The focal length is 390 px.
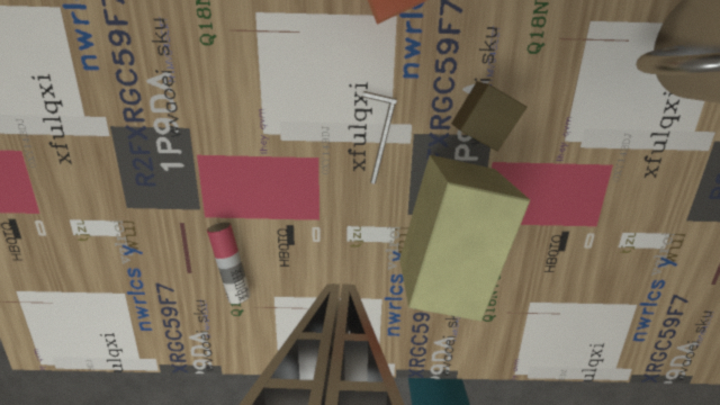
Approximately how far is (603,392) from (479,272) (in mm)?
1274

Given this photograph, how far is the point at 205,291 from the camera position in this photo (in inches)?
13.11

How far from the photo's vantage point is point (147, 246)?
1.042 feet

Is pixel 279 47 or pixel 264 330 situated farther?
pixel 264 330

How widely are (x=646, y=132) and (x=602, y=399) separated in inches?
49.39

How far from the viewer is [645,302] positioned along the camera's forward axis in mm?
335

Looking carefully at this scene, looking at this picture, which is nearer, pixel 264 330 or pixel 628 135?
pixel 628 135

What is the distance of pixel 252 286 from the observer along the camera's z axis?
0.33 metres

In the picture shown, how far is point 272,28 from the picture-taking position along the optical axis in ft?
0.85

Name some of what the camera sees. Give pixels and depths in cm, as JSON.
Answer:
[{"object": "battery", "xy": [228, 262], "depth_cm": 30.3}, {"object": "block", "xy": [459, 237], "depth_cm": 23.9}, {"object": "hex key", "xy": [385, 129], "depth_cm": 27.9}]

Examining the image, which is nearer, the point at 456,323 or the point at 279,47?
the point at 279,47

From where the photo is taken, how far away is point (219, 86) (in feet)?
0.89

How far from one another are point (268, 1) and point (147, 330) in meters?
0.29

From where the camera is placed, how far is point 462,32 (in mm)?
259

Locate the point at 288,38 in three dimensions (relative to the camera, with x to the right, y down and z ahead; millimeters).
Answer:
(-48, -109, 261)

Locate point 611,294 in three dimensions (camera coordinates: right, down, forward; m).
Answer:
(0.214, 0.078, 0.333)

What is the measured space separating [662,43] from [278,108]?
25.9 cm

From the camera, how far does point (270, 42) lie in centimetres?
26.2
